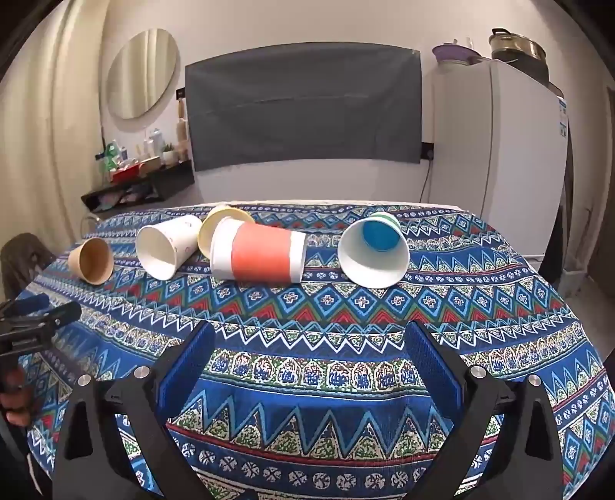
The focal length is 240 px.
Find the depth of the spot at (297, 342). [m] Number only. 0.187
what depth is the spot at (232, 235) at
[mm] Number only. 229
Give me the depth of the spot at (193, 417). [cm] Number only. 12.3
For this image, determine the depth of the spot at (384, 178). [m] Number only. 1.082
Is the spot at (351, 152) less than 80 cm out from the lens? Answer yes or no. No.
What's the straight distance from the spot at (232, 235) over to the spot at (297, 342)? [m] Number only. 0.122
